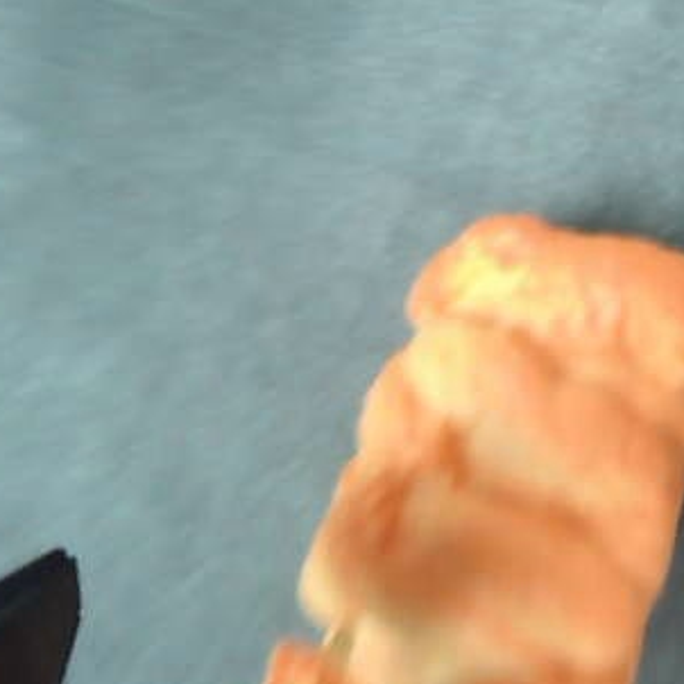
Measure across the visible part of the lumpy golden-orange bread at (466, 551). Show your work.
Actual size ≈ 5.5 cm
Edges: (326, 512), (654, 603)
Size in the image = √((654 - 326)² + (603 - 512)²) = 340 px
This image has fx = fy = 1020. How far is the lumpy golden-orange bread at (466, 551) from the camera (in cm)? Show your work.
Depth = focal length · actual size / size in the image = 1020 · 5.5 / 340 = 16.5 cm
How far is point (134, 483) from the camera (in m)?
0.214
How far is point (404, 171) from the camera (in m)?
0.215
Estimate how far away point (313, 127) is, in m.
0.222
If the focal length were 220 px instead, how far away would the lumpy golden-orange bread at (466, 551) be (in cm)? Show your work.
Depth = focal length · actual size / size in the image = 220 · 5.5 / 340 = 3.6 cm
